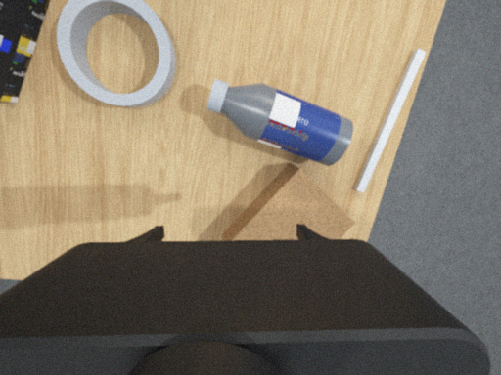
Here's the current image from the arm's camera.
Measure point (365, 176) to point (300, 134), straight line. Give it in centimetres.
12.7 centimetres.
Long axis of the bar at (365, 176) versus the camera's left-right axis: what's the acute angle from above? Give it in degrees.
73°.
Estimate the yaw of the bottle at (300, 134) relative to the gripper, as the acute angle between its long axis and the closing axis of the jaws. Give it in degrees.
20°.
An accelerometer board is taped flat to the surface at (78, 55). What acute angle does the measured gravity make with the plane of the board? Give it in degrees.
0°.
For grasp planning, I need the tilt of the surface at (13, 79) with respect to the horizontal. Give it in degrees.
90°.
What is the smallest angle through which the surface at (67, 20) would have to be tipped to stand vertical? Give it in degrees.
89°.
